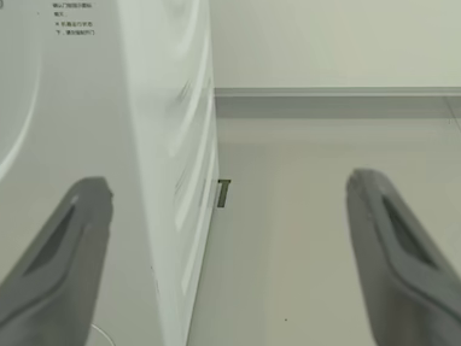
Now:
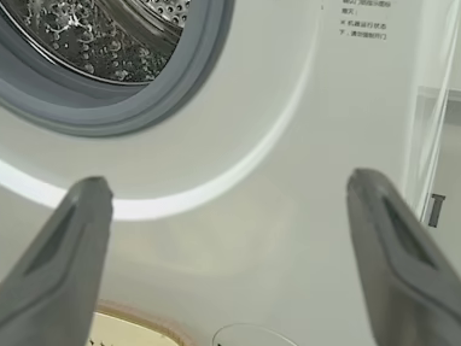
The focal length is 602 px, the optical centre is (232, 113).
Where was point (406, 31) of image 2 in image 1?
[109, 27]
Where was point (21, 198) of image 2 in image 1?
out of view
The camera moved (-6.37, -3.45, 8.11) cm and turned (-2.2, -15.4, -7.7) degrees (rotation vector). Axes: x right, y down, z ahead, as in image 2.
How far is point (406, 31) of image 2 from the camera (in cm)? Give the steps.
Same point in image 1: (109, 27)
Lens distortion: small
With the camera's turn undone = (109, 27) rotated by (2.2, 15.4, 7.7) degrees = (286, 0)
Shift in x = 286 - 406 = -120 px
Pixels from centre = 286 - 232 = 54 px
Depth = (focal length * move right - pixels from centre * move ahead) / shift = (602 * (-6.37) - 54 * 8.11) / (-120) = (-3834.74 - 437.94) / (-120) = -4272.68 / (-120) = 35.6 cm
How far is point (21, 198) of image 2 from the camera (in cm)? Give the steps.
Same point in image 1: out of view, so can't triangulate
Estimated depth ≈ 58.3 cm
